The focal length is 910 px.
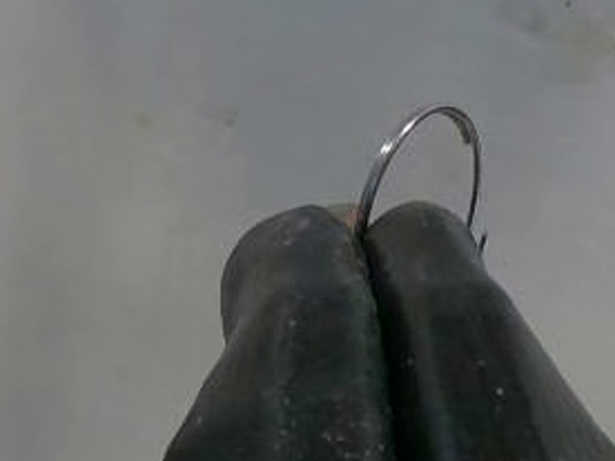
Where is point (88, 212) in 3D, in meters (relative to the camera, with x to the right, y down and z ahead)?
(-0.202, -0.016, 0.822)

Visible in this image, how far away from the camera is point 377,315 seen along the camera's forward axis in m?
0.075

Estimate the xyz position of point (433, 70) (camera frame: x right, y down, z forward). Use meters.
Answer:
(0.096, -0.123, 0.697)

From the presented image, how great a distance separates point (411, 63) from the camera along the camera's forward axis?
700mm

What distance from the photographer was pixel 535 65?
0.678 metres

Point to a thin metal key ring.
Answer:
[420,157]

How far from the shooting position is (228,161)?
30.51 inches

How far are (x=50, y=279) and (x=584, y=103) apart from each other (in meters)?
0.501

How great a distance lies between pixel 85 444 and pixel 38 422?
53 millimetres

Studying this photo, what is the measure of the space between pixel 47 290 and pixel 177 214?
0.511 ft

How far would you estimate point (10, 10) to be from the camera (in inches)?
31.17

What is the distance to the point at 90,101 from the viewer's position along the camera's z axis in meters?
0.796

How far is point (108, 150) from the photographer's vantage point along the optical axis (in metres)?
0.803

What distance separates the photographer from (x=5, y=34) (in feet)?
2.622
